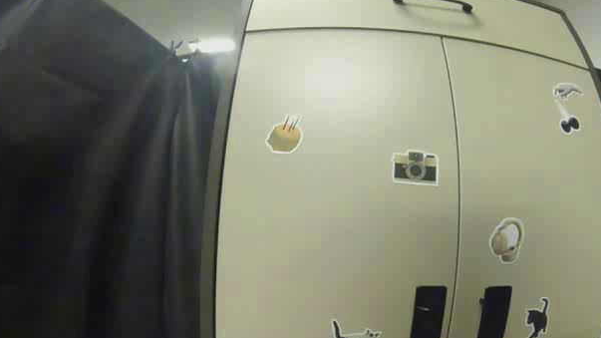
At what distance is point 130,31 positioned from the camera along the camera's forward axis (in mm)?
798

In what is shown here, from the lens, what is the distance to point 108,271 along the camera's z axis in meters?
0.665

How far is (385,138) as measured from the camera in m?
0.317

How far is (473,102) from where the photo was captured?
0.317m

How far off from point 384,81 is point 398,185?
0.132 meters

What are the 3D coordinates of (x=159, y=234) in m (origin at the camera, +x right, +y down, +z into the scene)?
(-0.418, 0.209, 0.860)

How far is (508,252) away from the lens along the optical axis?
0.272m

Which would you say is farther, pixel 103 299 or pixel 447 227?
pixel 103 299

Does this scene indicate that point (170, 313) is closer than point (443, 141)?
No

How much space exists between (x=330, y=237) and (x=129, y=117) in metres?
0.760

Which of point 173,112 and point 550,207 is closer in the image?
point 550,207

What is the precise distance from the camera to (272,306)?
0.290m

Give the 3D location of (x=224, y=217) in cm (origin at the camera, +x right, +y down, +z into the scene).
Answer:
(-7.7, 5.5, 31.4)

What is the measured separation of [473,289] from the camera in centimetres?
26.8

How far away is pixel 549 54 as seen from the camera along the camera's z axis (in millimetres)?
324

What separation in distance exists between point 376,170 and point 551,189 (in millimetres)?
212

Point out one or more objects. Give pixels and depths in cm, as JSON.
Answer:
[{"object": "cabinet", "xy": [415, 250], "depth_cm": 28.8}]

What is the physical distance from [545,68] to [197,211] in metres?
0.927
